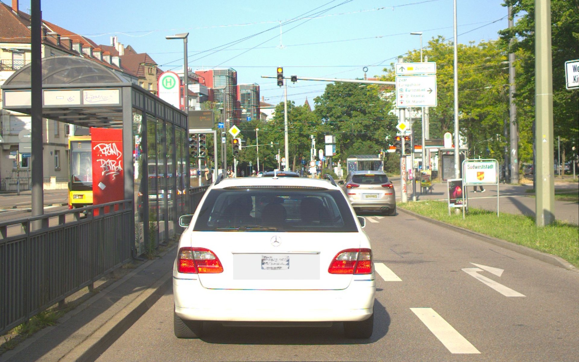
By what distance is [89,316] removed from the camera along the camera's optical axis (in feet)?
32.6

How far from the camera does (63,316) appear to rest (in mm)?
9651

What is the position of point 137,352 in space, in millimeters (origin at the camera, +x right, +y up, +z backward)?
(-1284, -1491, -8862)

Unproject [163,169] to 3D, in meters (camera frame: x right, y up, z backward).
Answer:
(-2.07, 0.12, -17.22)

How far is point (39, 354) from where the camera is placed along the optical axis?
26.1 feet

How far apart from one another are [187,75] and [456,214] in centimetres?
1285

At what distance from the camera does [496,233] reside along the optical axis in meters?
23.9

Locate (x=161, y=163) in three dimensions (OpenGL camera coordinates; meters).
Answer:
(-2.08, 0.24, -17.10)

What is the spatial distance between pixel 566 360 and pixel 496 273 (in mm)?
7506

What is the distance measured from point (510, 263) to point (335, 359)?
10093 millimetres

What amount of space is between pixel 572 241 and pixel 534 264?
3.06m

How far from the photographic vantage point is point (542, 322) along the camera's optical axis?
10.7 m

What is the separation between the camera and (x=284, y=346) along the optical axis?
29.5 ft

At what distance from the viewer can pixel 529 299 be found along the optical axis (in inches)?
501

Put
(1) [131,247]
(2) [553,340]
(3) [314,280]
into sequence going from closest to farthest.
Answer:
(3) [314,280] < (2) [553,340] < (1) [131,247]

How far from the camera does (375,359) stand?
8516 millimetres

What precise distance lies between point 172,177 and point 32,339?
1023 cm

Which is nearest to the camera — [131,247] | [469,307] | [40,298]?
[40,298]

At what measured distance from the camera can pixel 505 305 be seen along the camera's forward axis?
1220cm

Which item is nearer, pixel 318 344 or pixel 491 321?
pixel 318 344

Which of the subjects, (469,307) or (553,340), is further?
(469,307)

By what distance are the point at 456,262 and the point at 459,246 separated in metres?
4.18

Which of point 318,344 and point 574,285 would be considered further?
point 574,285
